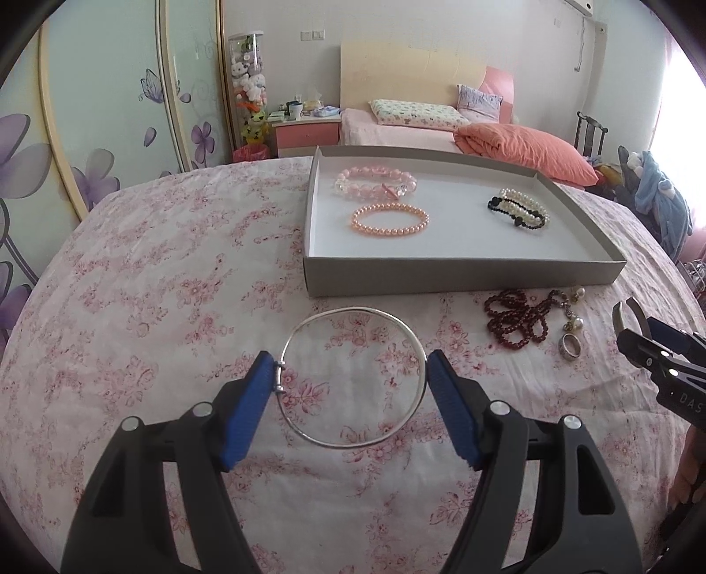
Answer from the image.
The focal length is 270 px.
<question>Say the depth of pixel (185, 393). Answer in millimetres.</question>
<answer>Pixel (185, 393) sits about 128 mm away.</answer>
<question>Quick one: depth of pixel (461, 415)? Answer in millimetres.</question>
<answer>Its depth is about 70 mm.</answer>
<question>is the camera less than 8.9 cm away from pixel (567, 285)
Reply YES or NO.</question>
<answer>NO</answer>
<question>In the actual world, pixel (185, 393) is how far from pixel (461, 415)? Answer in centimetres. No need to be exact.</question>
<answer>Just about 14 cm.</answer>
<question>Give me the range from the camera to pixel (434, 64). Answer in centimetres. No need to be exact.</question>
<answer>148 cm or so.</answer>
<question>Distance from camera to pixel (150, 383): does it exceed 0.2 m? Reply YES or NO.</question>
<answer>NO</answer>
